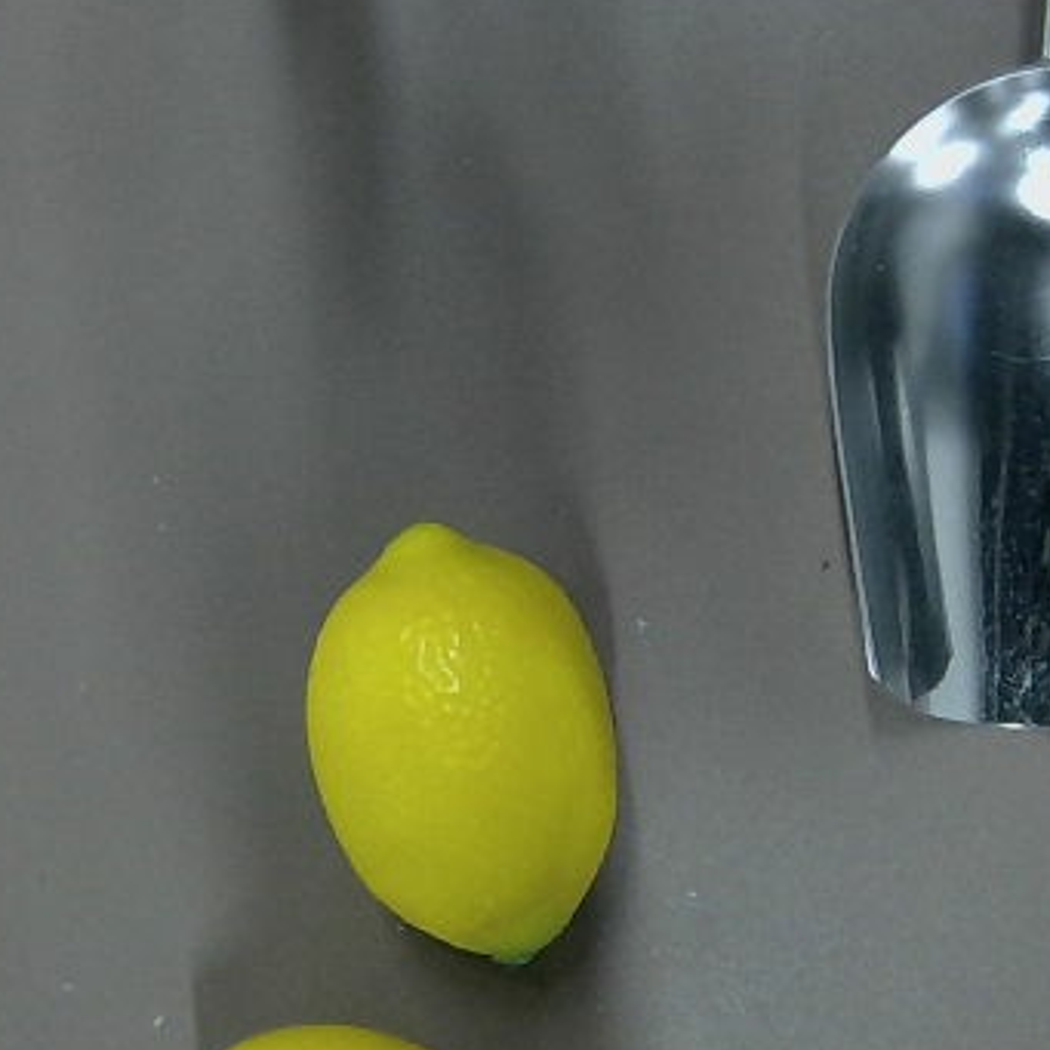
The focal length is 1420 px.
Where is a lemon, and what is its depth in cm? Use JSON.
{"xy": [463, 737], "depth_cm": 28.4}
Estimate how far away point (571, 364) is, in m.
0.349
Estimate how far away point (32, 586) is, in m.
0.362
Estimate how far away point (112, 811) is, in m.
0.356
